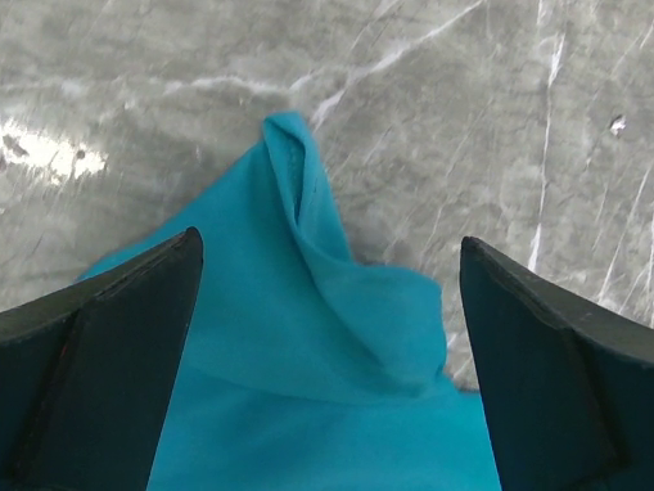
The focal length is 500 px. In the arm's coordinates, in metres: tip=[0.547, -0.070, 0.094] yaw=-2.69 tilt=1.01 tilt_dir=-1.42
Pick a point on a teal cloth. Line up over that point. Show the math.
Teal cloth: at (312, 387)
Where the gripper would land: (264, 236)
Gap right in the picture ≈ 0.024 m
Gap up in the picture ≈ -0.066 m
Picture right, in the arm's axes = (cos(yaw), sin(yaw)) = (cos(-2.69), sin(-2.69)) = (-0.900, -0.436)
Picture up, in the arm's axes = (-sin(yaw), cos(yaw)) = (0.436, -0.900)
Move = gap right * picture right + gap up * picture up = 0.024 * (-0.900, -0.436) + (-0.066) * (0.436, -0.900) = (-0.050, 0.049) m
New position = tip + move = (0.547, -0.070) + (-0.050, 0.049) = (0.497, -0.021) m
Length of the move = sqrt((-0.050)^2 + 0.049^2) = 0.070 m
Lined up before the move (within 0.02 m)? 0.070 >= 0.02, so no
